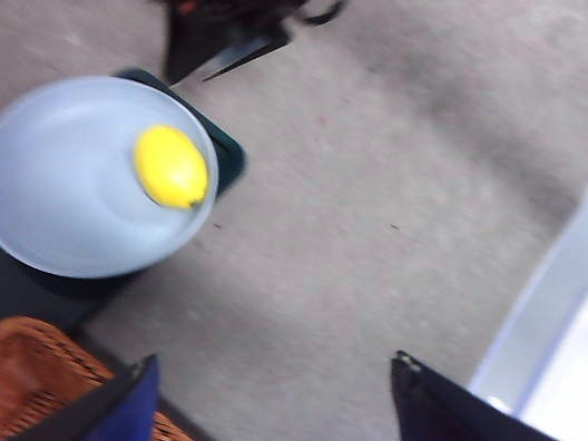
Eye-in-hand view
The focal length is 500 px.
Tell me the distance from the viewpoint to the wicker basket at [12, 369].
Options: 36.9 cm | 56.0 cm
36.9 cm
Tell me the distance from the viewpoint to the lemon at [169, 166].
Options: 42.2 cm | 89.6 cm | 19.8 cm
42.2 cm
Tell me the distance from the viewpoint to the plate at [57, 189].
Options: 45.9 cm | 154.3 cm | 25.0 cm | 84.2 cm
45.9 cm
